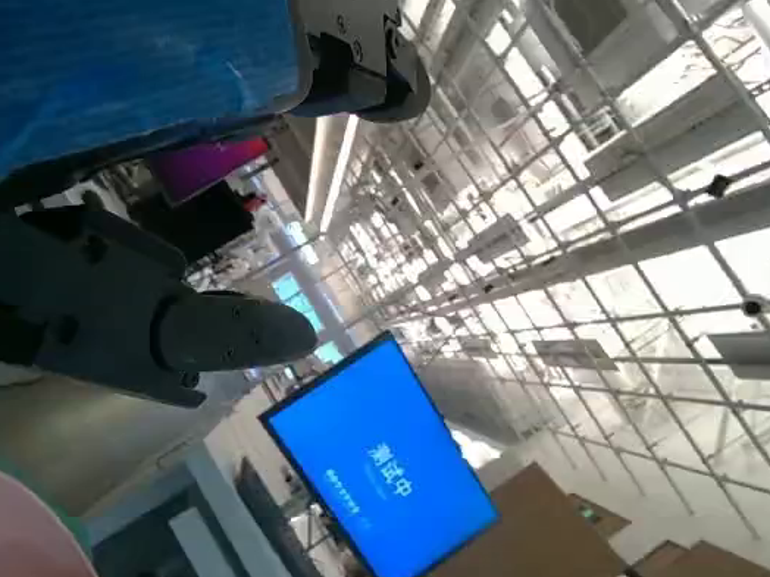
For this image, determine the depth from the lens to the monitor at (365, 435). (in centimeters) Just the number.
114.5

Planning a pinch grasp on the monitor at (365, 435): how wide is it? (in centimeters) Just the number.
29.4

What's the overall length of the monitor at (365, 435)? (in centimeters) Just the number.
45.7

